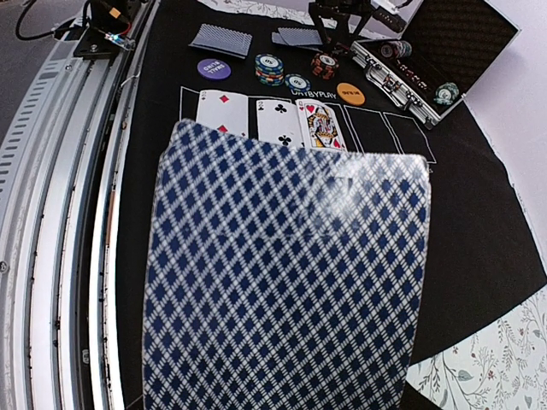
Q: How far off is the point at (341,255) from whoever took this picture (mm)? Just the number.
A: 57
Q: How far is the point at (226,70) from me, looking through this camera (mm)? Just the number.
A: 366
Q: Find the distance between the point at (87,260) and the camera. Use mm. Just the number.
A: 231
